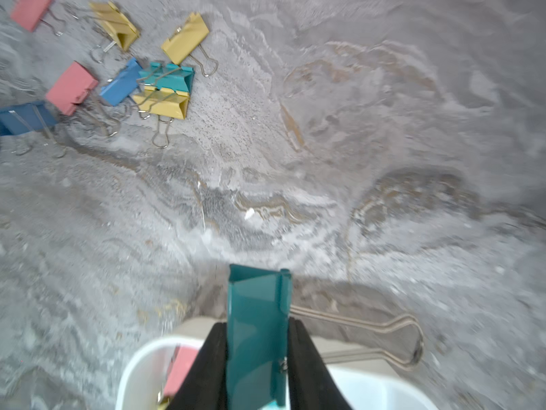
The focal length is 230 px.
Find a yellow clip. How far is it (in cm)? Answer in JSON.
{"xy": [189, 36], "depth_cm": 24.5}
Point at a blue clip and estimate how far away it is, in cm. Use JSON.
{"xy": [118, 89], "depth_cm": 25.1}
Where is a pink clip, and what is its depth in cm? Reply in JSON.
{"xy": [75, 83], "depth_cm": 25.5}
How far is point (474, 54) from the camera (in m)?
0.226
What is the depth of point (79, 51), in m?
0.271
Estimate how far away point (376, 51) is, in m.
0.236
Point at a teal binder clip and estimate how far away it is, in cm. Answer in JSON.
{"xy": [255, 362], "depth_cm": 7.8}
